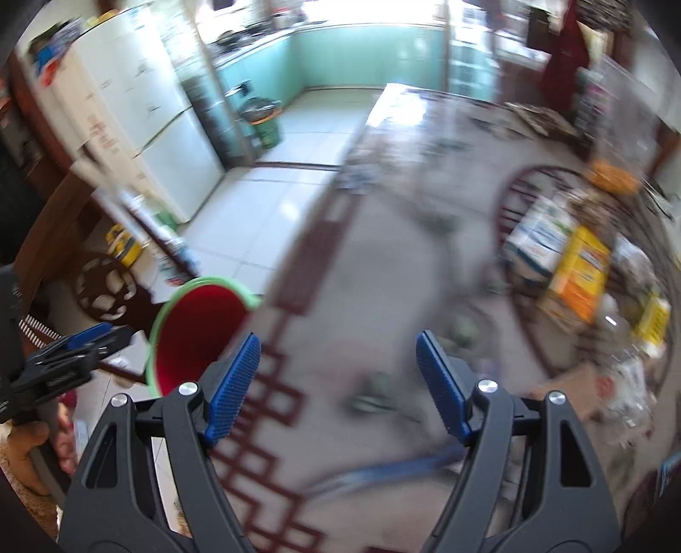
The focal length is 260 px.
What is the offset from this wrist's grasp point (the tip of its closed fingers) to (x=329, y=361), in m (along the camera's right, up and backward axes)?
(-0.010, -0.053, -0.106)

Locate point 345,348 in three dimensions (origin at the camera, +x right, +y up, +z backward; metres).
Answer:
(0.006, -0.077, -0.240)

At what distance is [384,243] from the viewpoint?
29.5 centimetres

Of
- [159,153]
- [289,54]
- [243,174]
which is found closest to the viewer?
[159,153]

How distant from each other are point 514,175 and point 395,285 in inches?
10.93

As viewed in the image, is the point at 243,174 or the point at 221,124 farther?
the point at 243,174

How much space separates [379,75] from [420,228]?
249.3 cm

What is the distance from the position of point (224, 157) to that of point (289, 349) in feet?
6.192

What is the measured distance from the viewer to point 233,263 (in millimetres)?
1273

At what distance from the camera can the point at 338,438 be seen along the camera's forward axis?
0.196 m

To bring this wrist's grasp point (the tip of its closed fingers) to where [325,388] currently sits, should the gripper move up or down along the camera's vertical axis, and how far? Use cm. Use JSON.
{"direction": "down", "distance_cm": 7.5}

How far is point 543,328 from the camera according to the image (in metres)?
0.210

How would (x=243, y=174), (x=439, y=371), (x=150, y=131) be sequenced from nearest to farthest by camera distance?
(x=439, y=371), (x=150, y=131), (x=243, y=174)

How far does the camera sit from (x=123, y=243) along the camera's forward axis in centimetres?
133.1

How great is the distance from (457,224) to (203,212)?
5.400 feet

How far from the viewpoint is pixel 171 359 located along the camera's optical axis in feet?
1.264

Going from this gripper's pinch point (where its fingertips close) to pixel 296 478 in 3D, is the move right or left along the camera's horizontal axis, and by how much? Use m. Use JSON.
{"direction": "left", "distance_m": 0.040}

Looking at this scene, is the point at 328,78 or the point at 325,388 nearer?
the point at 325,388

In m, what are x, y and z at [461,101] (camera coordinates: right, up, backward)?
(0.278, 0.376, -0.463)

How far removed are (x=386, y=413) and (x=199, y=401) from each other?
182 mm

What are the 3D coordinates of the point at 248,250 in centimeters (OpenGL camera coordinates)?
(-47.1, 8.5, -130.0)

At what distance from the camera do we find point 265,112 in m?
1.567

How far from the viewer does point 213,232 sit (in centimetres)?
141.9

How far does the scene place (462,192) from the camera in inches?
12.57

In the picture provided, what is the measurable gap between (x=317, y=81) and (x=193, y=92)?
149.4 cm

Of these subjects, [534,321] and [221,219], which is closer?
[534,321]

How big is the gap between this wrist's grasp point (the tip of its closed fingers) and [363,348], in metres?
0.117
